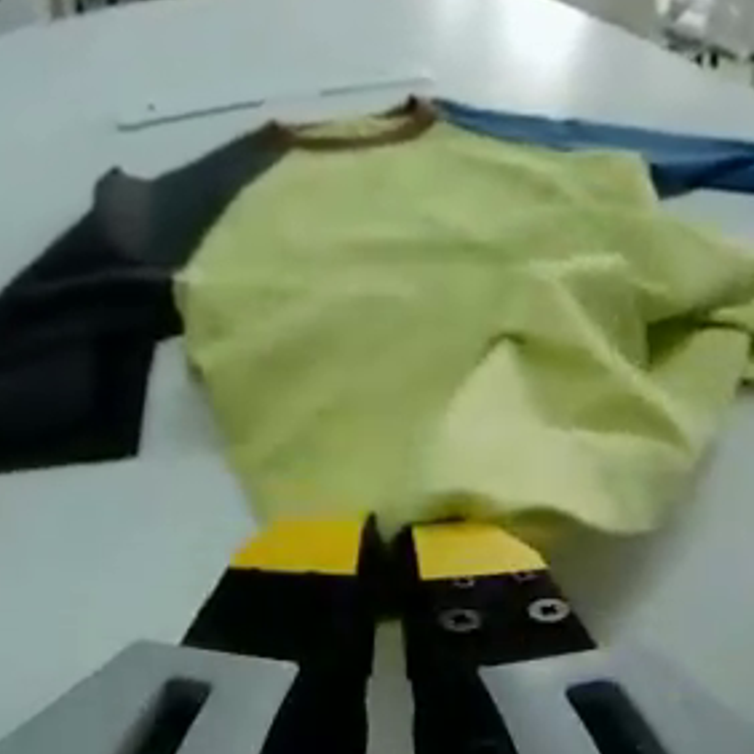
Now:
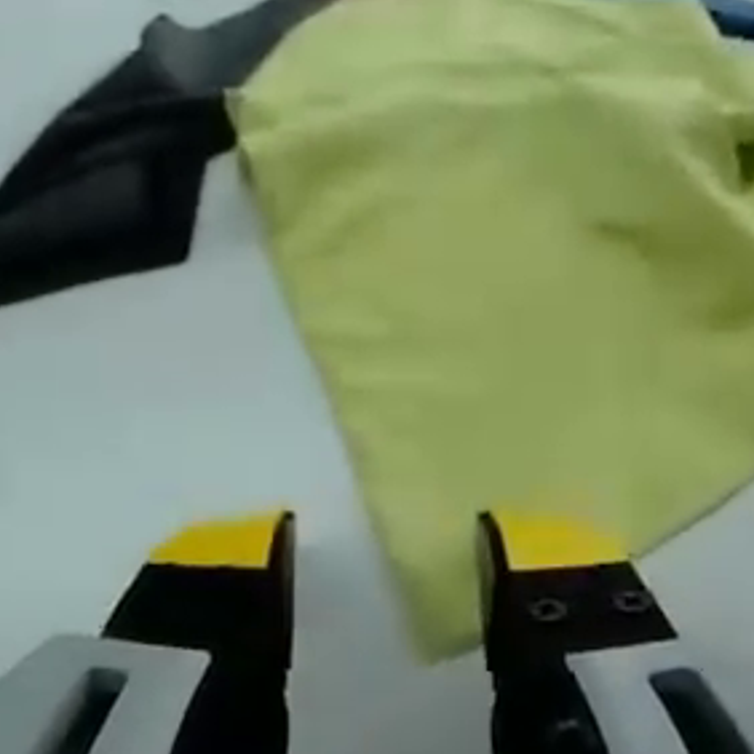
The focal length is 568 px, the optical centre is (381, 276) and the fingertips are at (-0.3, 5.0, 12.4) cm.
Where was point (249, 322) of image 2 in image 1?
[194, 515]
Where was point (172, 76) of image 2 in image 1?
[121, 244]
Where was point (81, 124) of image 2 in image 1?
[34, 296]
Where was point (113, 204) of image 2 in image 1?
[63, 393]
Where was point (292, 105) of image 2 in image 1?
[236, 279]
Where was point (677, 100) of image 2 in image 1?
[609, 280]
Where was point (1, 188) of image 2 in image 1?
out of view
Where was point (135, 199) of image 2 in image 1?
[84, 387]
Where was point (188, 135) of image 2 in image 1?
[135, 315]
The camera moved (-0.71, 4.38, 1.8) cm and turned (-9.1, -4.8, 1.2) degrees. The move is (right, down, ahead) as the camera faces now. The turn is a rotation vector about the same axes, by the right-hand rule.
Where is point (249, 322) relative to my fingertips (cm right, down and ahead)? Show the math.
Same point in image 1: (194, 515)
Lens distortion: too large to triangulate
Estimated depth ≈ 19.0 cm
Right of the camera = (x − centre x) × depth / focal length = (249 − 381) × 19.0 / 568 = -4.4 cm
Down from the camera = (y − centre y) × depth / focal length = (322 − 276) × 19.0 / 568 = 1.5 cm
Offset = (right, down, depth) − fingertips = (-4.4, 1.5, 19.0) − (-0.3, 5.0, 12.4) = (-4.1, -3.5, 6.6) cm
Between the fingers? no
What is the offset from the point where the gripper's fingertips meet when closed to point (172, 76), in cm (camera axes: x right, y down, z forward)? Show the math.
Same point in image 1: (121, 244)
Lens distortion: too large to triangulate
Estimated depth ≈ 26.0 cm
Right of the camera ≈ -10.5 cm
Down from the camera ≈ -10.1 cm
Offset = (right, down, depth) − fingertips = (-10.5, -10.1, 26.0) − (-0.3, 5.0, 12.4) = (-10.2, -15.1, 13.6) cm
Between the fingers? no
